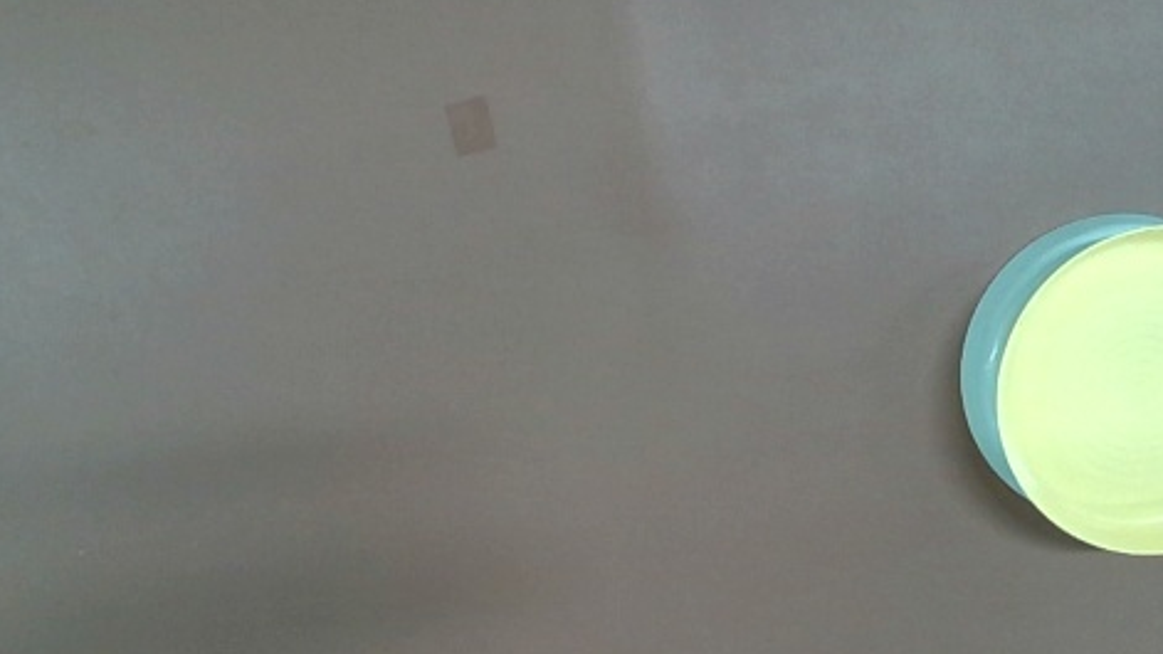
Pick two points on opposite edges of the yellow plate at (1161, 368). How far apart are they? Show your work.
Physical span ≈ 18.0 cm
Edge pixels: (1161, 228), (1161, 554)
Apparent span = 554 - 228 = 326 px
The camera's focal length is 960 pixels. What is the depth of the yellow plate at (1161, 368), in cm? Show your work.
Depth = focal length × physical span / apparent span = 960 × 18.0 / 326 = 53.0 cm
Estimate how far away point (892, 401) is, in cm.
56.6
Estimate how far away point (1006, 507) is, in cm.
57.4
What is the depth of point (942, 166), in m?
0.550
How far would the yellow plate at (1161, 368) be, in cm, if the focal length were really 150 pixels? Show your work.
Depth = focal length × physical span / apparent span = 150 × 18.0 / 326 = 8.3 cm
